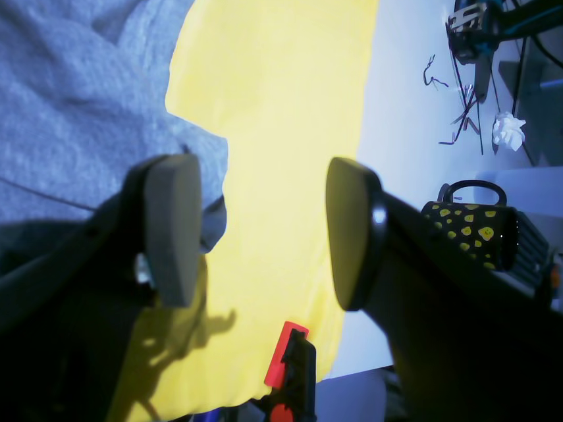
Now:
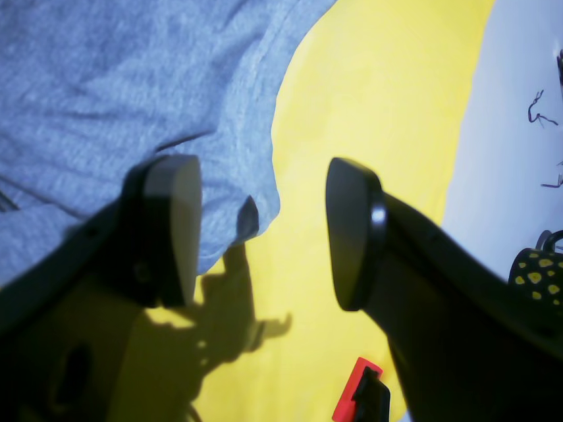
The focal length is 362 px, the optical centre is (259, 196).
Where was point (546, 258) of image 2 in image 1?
[445, 208]
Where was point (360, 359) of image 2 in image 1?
[287, 323]
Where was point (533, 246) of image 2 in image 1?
[435, 199]
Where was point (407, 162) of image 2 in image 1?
[316, 128]
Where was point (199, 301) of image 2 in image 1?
hidden
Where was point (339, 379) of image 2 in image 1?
[268, 344]
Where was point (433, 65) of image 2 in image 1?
[333, 30]
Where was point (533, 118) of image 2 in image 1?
[427, 81]
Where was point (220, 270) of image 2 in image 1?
hidden
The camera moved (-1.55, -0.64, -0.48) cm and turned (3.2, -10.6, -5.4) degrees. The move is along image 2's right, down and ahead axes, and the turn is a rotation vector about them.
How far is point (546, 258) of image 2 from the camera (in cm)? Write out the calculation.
In image 1: (445, 208)
Lens distortion: small
Corrected for the turn = (445, 208) rotated by (-3.2, 10.6, 5.4) degrees = (538, 254)
Parallax in x = 538 - 546 = -8 px, too small to triangulate
Depth ≈ 40.1 cm
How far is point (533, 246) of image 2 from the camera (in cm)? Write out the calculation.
In image 1: (435, 199)
Lens distortion: small
Corrected for the turn = (435, 199) rotated by (-3.2, 10.6, 5.4) degrees = (526, 243)
Parallax in x = 526 - 533 = -7 px, too small to triangulate
Depth ≈ 44.5 cm
